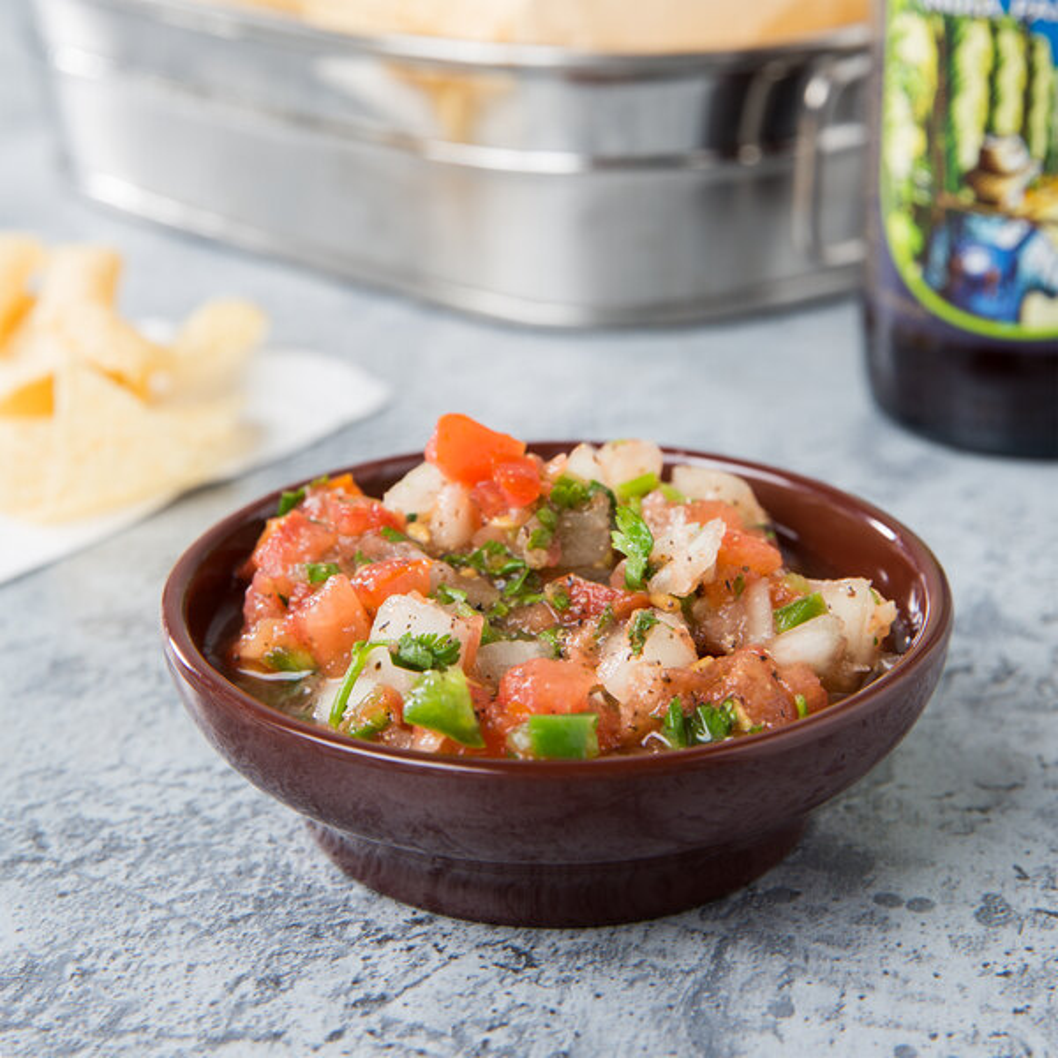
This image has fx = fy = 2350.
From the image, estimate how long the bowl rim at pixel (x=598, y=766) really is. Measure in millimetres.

114 mm

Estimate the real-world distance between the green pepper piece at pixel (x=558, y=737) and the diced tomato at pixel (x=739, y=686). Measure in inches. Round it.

1 in

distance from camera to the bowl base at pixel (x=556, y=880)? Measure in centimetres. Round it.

34 cm

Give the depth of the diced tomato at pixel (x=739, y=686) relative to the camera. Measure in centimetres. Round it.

34 cm

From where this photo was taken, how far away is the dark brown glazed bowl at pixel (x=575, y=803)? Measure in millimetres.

317 mm

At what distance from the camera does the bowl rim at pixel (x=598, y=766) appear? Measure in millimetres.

316 mm

